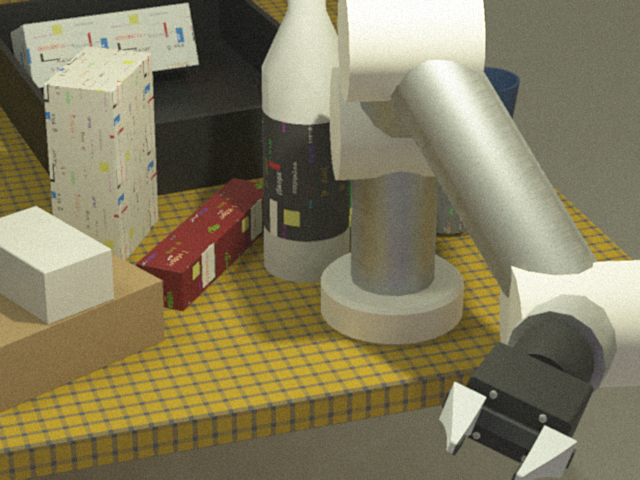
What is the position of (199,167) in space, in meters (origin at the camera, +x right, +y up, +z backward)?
(-0.117, 0.070, -1.714)

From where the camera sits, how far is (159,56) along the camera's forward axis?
1924 mm

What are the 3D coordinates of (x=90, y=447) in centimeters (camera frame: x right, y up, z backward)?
(-17.3, -15.6, -133.3)

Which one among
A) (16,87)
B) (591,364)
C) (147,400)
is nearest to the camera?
(591,364)

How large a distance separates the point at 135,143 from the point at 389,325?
302 mm

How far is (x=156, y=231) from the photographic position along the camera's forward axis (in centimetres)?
164.0

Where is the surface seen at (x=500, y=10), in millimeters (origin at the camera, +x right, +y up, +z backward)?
(432, 550, -4236)

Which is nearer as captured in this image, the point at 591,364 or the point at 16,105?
the point at 591,364

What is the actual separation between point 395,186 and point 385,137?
0.049 m

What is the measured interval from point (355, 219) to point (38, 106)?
17.34 inches

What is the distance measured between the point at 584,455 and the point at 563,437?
1451mm

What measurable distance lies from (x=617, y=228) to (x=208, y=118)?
5.290 ft

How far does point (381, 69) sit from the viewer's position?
1.287 metres

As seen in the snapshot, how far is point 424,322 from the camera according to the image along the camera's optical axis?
144.2cm

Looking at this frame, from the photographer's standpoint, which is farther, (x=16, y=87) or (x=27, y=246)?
(x=16, y=87)

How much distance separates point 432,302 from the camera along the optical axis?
144.4 centimetres

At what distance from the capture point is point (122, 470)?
2476 mm

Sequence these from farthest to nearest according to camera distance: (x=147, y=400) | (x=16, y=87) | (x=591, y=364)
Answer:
(x=16, y=87) → (x=147, y=400) → (x=591, y=364)

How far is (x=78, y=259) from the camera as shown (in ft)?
4.476

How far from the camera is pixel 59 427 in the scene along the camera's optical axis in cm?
133.8

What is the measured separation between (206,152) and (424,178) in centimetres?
35.4

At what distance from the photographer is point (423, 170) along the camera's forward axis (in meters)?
1.405
